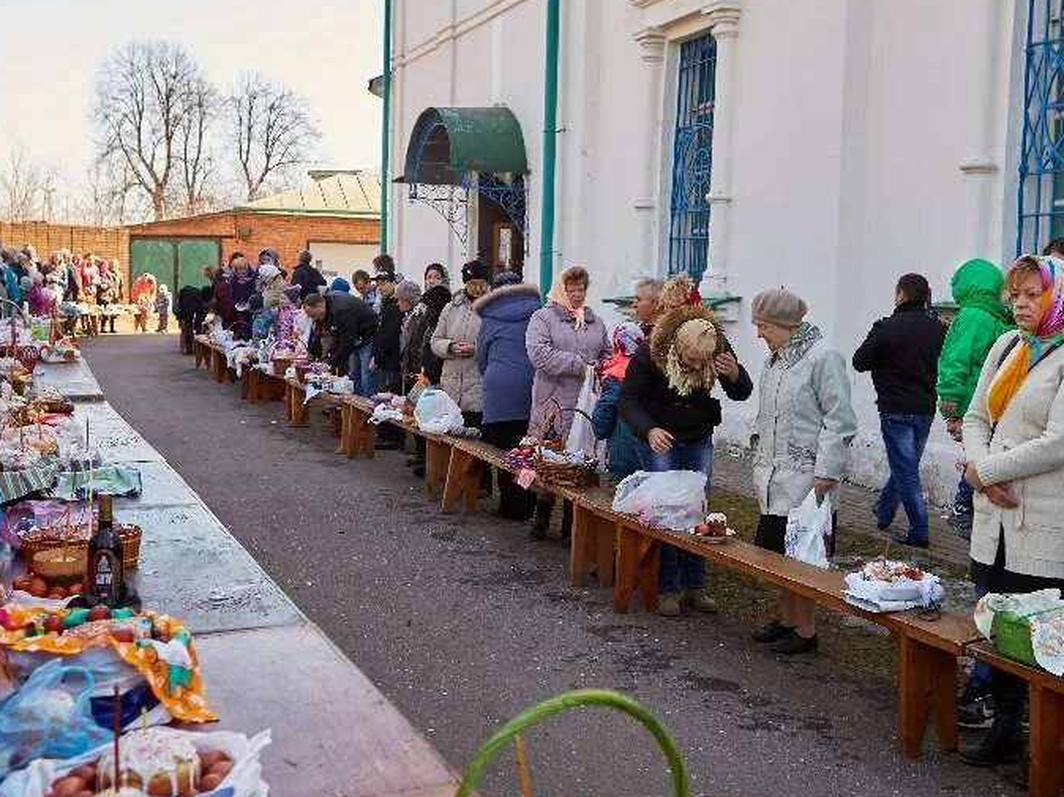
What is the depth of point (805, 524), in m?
5.852
